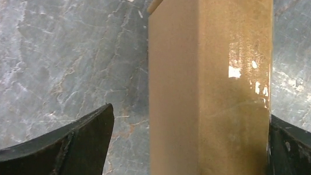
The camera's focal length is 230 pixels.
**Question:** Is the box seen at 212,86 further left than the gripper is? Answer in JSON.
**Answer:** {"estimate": false}

